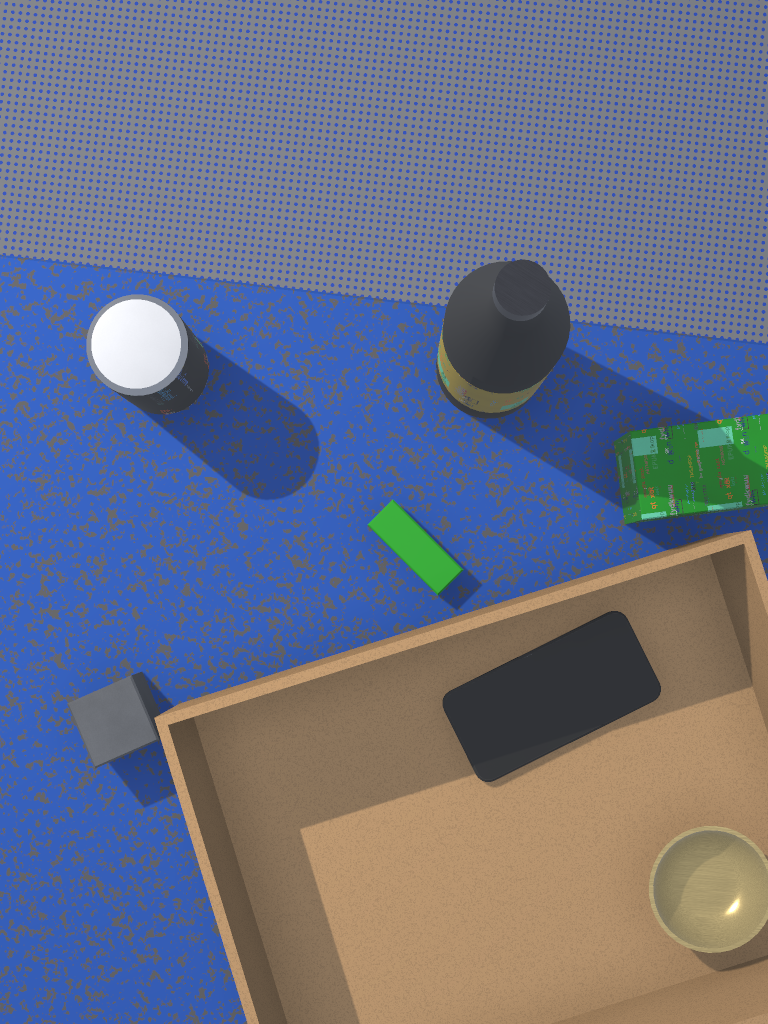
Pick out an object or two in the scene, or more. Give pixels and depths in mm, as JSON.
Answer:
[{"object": "can", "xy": [147, 354], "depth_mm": 1010}, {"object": "block", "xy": [116, 719], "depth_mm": 1073}]

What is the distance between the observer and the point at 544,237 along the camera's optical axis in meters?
2.08

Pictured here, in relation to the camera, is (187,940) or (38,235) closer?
(187,940)

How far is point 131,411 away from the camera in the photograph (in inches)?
44.52

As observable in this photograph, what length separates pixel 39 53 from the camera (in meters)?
2.09

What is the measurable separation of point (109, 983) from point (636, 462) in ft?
1.71

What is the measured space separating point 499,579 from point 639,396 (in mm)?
166

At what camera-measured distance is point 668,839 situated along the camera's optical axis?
1.11 m

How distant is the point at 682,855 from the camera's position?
1.10 m

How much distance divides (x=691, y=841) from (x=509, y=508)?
10.49 inches

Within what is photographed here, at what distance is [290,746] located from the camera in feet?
3.66

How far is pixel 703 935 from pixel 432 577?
0.31 meters

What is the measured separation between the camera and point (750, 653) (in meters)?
1.09

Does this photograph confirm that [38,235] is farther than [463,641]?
Yes

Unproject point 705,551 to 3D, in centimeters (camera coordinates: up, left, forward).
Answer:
(-2.5, -20.6, 100.4)

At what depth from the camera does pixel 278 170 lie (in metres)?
2.08

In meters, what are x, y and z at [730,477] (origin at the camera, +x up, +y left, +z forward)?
(0.023, -0.231, 1.046)
